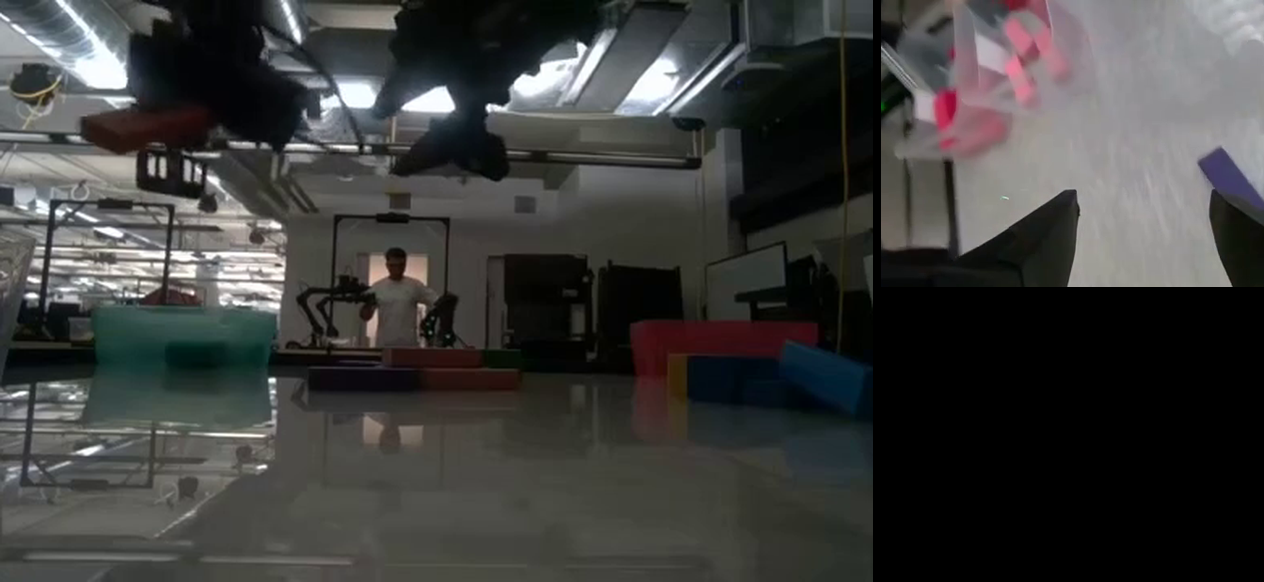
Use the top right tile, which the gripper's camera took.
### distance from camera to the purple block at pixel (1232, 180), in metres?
0.229 m.

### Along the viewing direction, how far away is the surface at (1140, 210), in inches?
The depth is 11.3 in.

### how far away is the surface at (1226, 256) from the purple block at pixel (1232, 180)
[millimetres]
That's roughly 165 mm.

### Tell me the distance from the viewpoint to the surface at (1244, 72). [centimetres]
Maybe 25.3 cm.

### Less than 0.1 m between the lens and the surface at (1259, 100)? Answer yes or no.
no

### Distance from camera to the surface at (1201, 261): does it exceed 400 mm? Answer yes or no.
no

